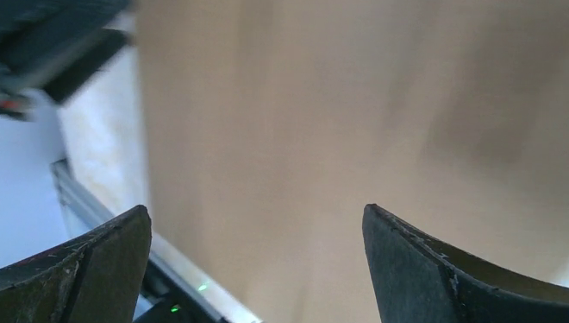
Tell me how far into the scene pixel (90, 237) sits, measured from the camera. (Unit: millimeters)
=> 101 millimeters.
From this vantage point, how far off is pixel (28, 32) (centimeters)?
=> 18.0 centimeters.
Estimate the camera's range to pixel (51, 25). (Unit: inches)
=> 7.3 inches.
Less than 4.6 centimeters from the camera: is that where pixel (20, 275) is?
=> Nope.
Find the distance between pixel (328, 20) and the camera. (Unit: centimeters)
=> 18.0 centimeters.
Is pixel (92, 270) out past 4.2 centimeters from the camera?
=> Yep.
